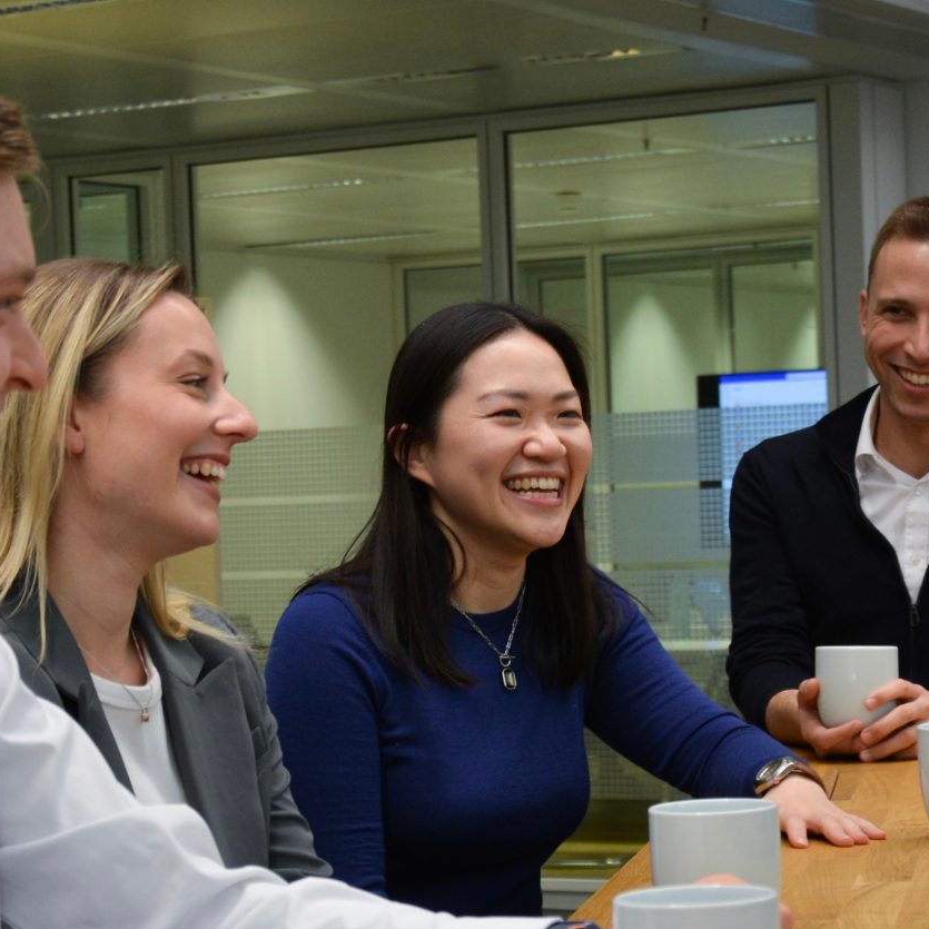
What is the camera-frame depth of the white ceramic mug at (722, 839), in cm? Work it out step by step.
Opposite edges: (649, 844), (780, 844)
Actual span across the view ≈ 11.0 cm
Span in the image = 780 - 649 = 131 px
Focal length ≈ 1980 px
Distance = focal length * actual span / span in the image = 1980 * 11.0 / 131 = 166.3 cm
